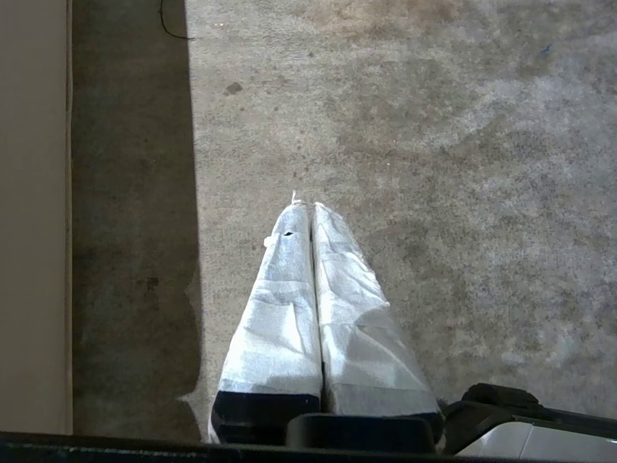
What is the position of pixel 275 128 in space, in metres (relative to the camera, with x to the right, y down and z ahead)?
(-0.055, -0.166, 0.676)

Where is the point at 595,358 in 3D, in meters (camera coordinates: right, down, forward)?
(0.443, 0.197, 0.683)

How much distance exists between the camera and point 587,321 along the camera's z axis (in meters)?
0.691

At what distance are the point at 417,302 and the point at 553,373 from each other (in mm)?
234

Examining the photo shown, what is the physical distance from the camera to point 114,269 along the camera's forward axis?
0.601m

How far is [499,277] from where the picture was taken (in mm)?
684

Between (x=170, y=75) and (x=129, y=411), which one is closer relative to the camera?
(x=129, y=411)

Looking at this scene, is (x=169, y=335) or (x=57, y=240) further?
(x=169, y=335)

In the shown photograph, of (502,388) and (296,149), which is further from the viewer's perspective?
(296,149)

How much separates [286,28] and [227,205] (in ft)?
1.058

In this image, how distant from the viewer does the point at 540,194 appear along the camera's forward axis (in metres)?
0.717

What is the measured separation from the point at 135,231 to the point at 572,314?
0.693 m

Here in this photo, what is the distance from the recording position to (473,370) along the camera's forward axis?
65.4cm

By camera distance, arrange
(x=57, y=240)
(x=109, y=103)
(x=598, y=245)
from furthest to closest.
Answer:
1. (x=598, y=245)
2. (x=109, y=103)
3. (x=57, y=240)

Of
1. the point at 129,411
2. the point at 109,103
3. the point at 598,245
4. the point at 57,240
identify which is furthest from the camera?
the point at 598,245

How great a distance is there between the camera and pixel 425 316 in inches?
25.89

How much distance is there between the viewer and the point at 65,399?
0.420 meters

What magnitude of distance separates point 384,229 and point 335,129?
180 millimetres

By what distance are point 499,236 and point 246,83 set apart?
18.82 inches

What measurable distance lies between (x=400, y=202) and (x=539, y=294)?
0.854 ft

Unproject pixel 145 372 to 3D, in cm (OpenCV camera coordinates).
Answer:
(-23.8, 20.5, 58.4)

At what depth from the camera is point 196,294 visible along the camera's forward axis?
613 mm

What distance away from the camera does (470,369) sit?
0.654 metres
